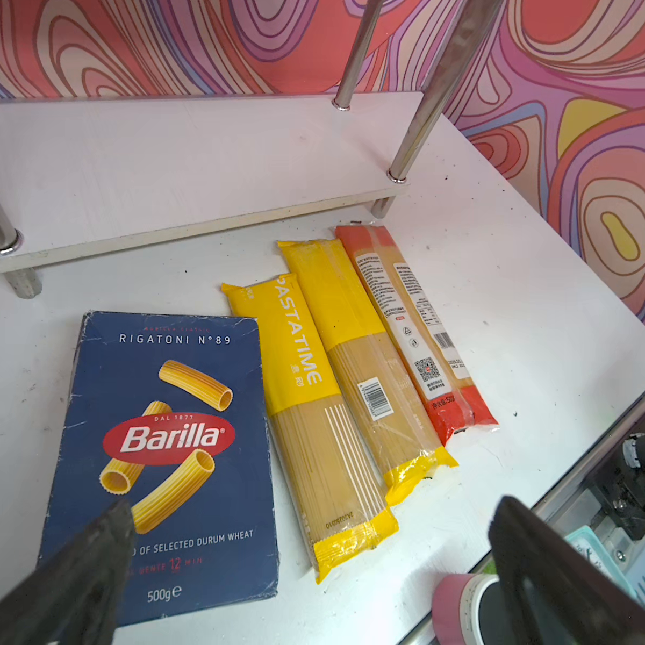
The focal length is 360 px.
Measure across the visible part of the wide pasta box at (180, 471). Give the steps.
True size: about 13.9 cm
Endpoints: (57, 466), (271, 475)
Size in pixels = sqrt((271 - 57)^2 + (475 - 466)^2) = 214 px
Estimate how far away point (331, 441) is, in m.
0.336
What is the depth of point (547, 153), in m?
0.719
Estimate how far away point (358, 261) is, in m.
0.469
